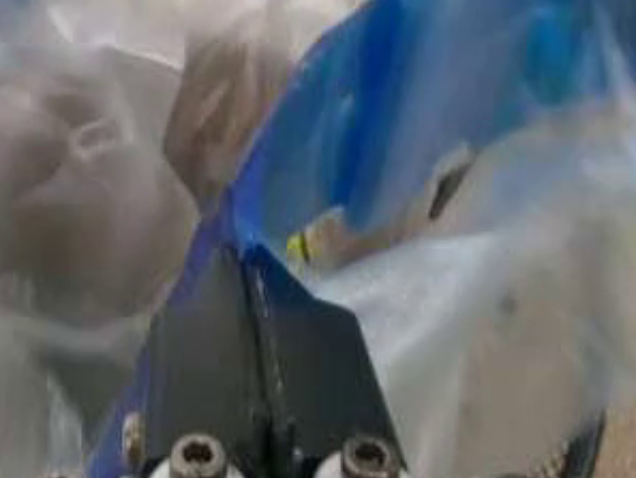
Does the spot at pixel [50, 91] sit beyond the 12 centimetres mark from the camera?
yes

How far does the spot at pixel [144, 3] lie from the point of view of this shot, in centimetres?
It's 21.6 centimetres away.

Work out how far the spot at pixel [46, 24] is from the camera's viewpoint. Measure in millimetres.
Roughly 187 millimetres.

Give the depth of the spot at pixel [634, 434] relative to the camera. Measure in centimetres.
54.3 centimetres from the camera.

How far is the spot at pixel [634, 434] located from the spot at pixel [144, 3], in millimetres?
458 millimetres

